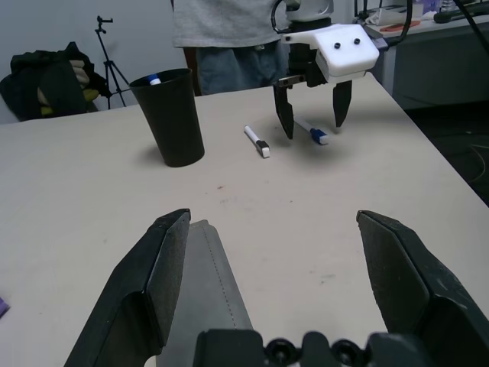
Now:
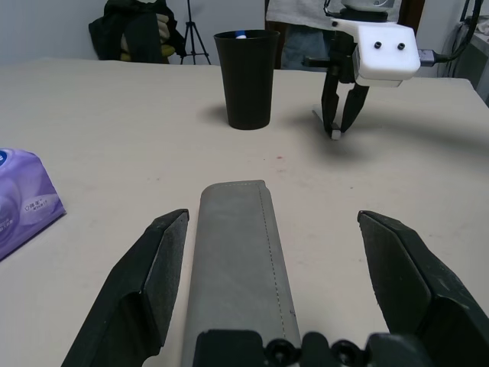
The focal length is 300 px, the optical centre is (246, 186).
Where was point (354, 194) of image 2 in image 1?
[295, 207]
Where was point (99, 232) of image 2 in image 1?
[51, 317]
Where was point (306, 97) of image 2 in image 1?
[235, 119]
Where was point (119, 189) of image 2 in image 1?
[65, 264]
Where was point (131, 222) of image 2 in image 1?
[83, 296]
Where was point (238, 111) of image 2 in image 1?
[171, 150]
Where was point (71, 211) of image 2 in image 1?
[13, 304]
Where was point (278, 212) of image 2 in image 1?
[228, 244]
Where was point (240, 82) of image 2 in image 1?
[165, 123]
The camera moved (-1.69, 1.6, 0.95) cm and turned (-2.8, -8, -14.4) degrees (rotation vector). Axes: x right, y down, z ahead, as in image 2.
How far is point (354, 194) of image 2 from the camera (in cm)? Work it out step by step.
Same point in image 1: (295, 207)
Lens distortion: small
Without the rotation = (295, 207) rotated by (2.8, 8, 14.4) degrees = (333, 210)
Disparity in x = 333 - 354 = -21 px
Pixels from centre = 333 - 246 = 87 px
Depth = (focal length · move right - pixels from centre · move ahead) / disparity = (300 · (-1.69) - 87 · 0.95) / (-21) = (-507 - 82.65) / (-21) = -589.65 / (-21) = 28.1 cm
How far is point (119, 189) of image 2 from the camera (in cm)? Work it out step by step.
Same point in image 1: (65, 264)
Lens distortion: small
Without the rotation = (65, 264) rotated by (2.8, 8, 14.4) degrees = (108, 205)
Disparity in y = 205 - 189 = 16 px
Pixels from centre = 205 - 186 = 19 px
Depth = (focal length · move down - pixels from centre · move ahead) / disparity = (300 · 1.6 - 19 · 0.95) / 16 = (480 - 18.05) / 16 = 461.95 / 16 = 28.9 cm
